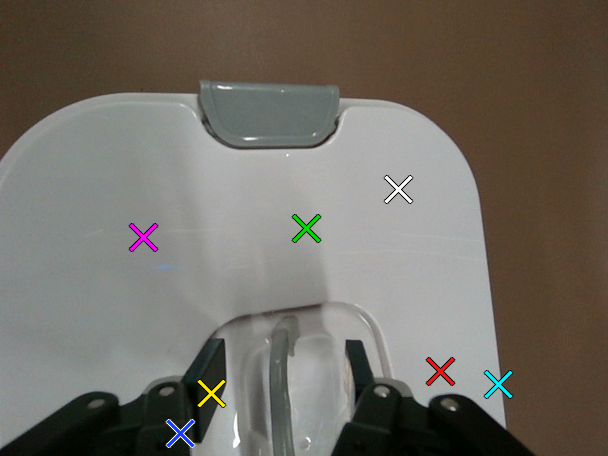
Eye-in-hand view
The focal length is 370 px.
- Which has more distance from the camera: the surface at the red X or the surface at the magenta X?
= surface at the red X
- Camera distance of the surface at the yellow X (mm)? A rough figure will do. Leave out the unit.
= 144
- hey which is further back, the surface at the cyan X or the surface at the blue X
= surface at the cyan X
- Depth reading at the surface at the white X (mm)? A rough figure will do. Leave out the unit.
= 187
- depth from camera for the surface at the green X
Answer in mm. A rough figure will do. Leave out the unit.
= 178
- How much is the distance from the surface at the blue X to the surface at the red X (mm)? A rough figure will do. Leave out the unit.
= 143
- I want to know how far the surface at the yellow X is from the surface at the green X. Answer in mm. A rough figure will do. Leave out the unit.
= 83
